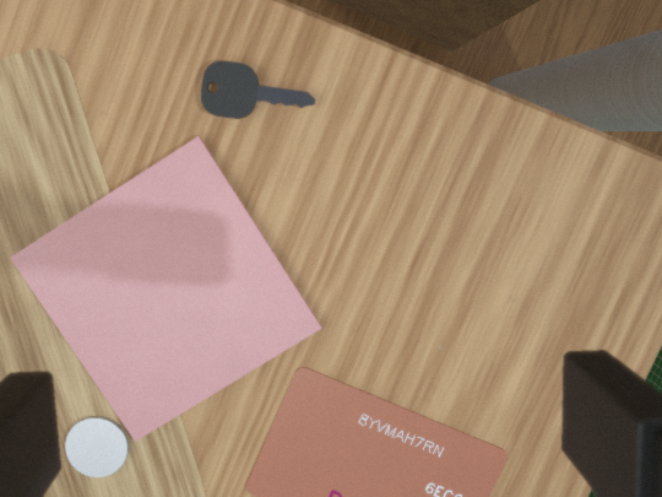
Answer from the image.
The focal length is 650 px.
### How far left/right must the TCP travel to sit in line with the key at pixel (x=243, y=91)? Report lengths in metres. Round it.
0.02 metres to the left

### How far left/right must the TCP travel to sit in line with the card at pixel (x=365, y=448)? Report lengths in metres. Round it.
0.02 metres to the right

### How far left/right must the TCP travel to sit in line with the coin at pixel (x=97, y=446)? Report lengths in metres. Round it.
0.08 metres to the left

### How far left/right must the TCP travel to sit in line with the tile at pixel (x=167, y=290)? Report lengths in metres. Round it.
0.05 metres to the left

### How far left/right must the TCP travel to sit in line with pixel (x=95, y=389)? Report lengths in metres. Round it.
0.08 metres to the left

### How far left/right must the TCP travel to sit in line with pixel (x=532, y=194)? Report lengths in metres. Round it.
0.08 metres to the right

